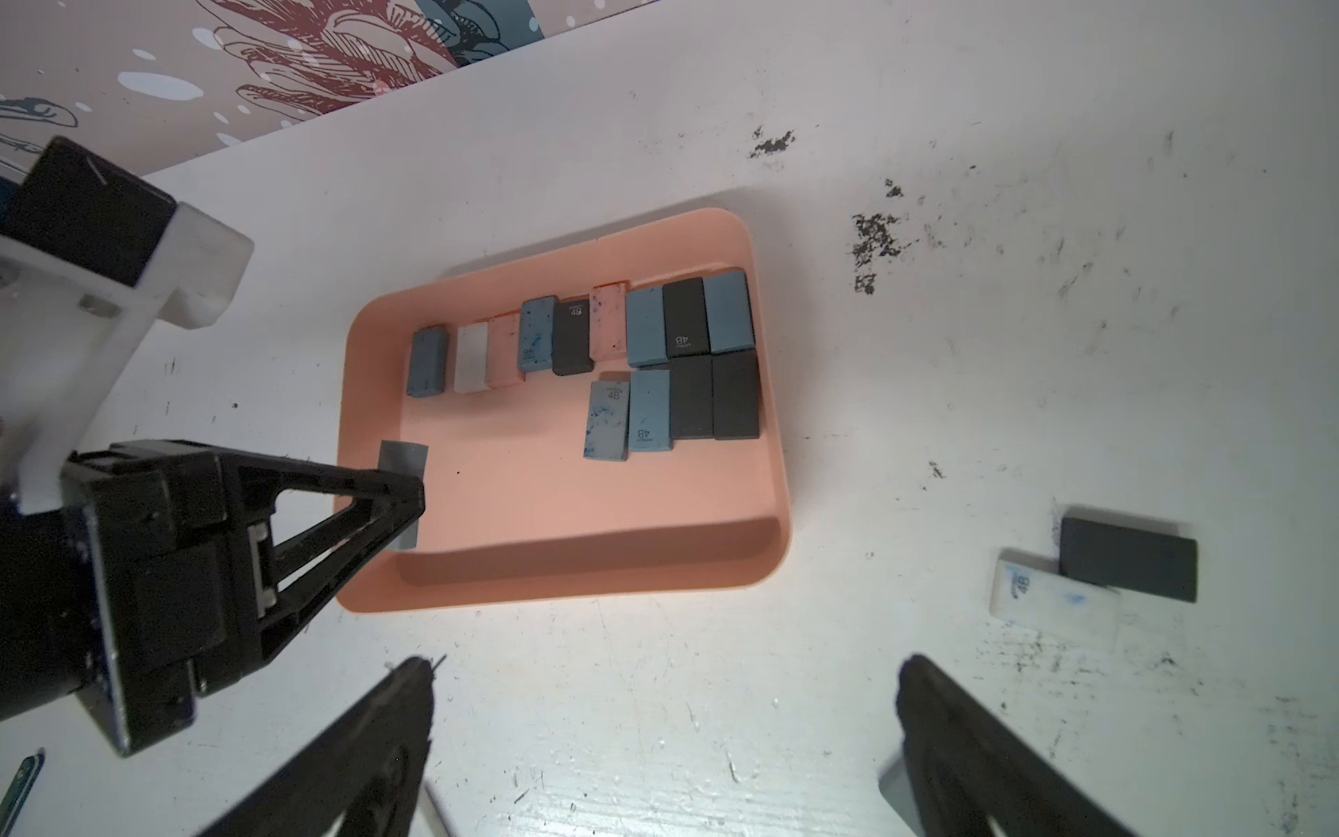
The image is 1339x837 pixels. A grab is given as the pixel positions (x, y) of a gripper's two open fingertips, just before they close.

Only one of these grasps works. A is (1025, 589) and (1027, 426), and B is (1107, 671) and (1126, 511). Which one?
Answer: B

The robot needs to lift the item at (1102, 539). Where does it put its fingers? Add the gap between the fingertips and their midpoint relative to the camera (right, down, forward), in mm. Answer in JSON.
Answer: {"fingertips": [[1051, 669], [1093, 489]], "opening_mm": 79, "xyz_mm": [185, 69, 213]}

